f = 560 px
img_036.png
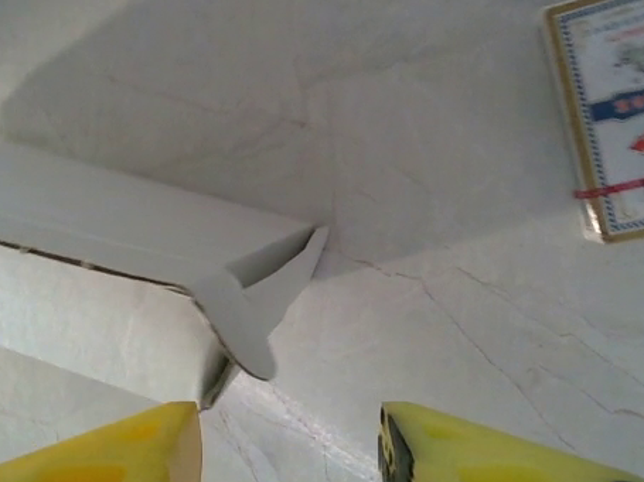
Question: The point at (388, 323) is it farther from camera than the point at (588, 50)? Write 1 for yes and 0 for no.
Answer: 1

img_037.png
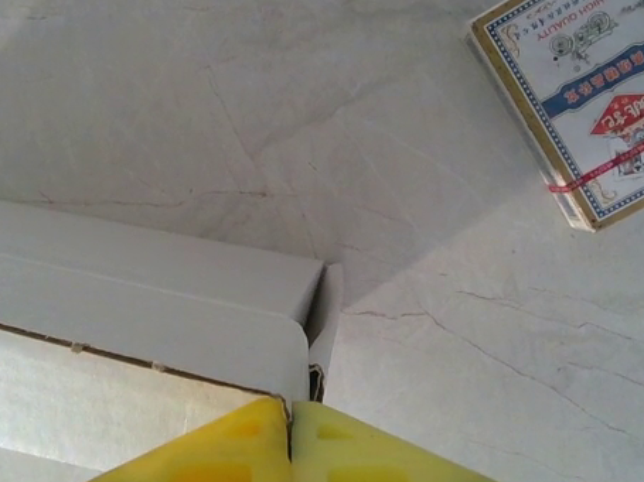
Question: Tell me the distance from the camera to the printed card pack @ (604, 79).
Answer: 0.199 meters

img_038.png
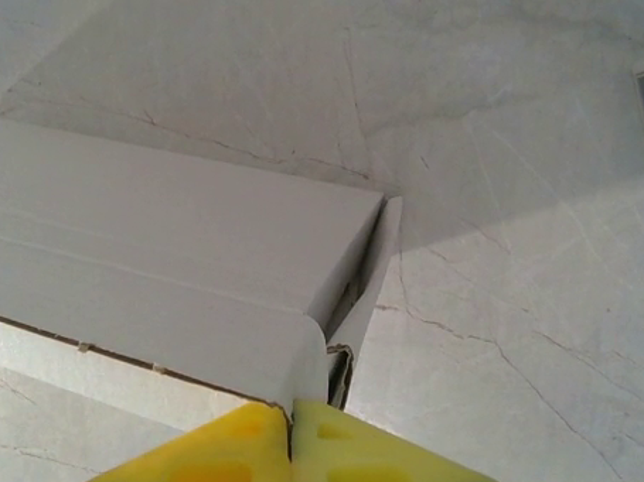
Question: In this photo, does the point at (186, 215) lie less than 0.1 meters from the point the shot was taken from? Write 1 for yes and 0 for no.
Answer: 0

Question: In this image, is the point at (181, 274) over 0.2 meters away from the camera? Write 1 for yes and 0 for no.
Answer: 0

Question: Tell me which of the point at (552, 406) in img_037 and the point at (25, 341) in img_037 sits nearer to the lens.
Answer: the point at (25, 341) in img_037

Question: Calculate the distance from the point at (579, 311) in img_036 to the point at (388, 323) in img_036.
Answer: 0.075 meters

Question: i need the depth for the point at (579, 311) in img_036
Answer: 0.228 meters

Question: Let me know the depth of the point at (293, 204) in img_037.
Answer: 0.230 meters

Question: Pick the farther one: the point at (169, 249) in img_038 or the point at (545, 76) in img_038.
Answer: the point at (545, 76) in img_038

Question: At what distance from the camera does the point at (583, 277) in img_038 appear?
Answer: 0.215 meters

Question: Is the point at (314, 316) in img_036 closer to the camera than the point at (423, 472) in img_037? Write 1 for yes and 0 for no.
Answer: 0

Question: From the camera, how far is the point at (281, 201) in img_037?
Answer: 0.230 meters

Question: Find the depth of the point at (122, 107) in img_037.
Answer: 0.230 meters

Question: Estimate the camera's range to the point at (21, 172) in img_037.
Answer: 0.236 meters

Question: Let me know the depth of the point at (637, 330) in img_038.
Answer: 0.214 meters

